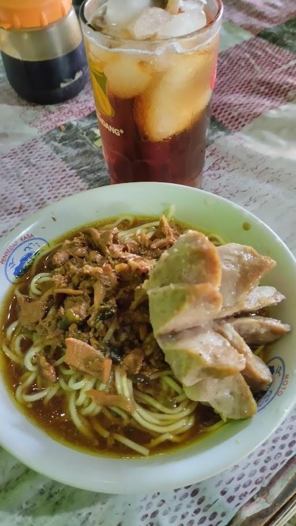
how long is the ice cube near (176,97)
(Unit: cm)
5.5 cm end to end.
